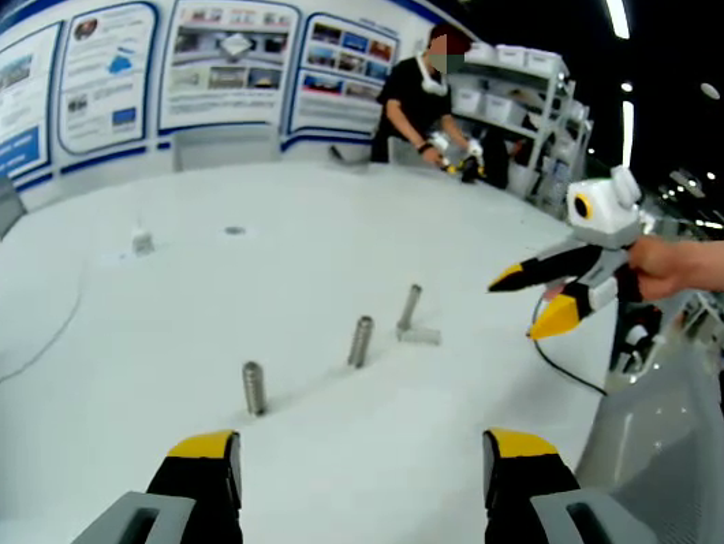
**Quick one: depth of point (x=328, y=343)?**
Roughly 0.294 meters.

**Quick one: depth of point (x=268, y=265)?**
Roughly 0.400 meters.

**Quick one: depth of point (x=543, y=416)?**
Roughly 0.245 meters.

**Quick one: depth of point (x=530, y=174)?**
Roughly 1.916 meters.

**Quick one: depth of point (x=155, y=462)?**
Roughly 0.141 meters.

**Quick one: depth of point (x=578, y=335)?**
Roughly 0.396 meters.

